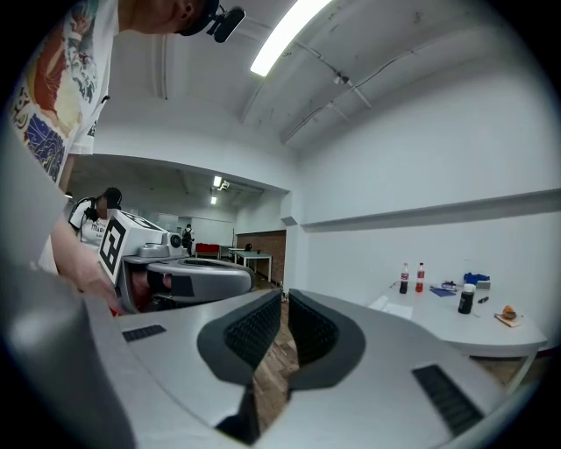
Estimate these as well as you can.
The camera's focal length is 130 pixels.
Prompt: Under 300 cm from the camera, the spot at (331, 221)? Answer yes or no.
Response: yes

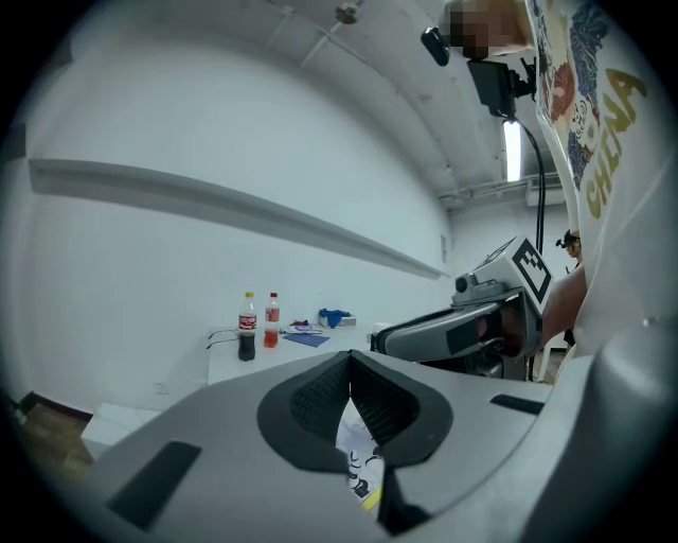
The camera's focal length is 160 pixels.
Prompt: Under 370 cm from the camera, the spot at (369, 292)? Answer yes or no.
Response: yes

